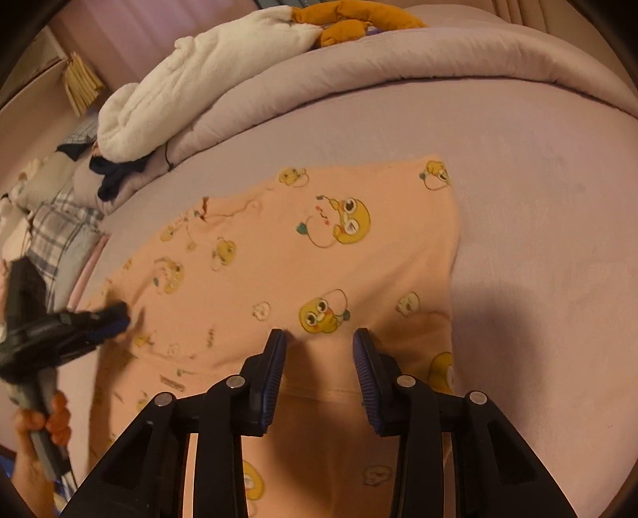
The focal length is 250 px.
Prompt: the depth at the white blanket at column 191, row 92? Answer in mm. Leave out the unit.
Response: 291

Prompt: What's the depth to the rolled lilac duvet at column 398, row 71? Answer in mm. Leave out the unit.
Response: 231

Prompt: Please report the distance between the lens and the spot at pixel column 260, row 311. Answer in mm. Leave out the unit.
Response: 138

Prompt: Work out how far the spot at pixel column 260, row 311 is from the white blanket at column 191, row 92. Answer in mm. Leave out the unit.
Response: 405

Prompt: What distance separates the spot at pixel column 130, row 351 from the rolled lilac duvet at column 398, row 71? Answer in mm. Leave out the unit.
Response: 448

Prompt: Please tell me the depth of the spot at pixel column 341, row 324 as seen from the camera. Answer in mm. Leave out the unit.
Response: 113

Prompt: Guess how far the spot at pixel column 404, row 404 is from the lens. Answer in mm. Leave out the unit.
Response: 67

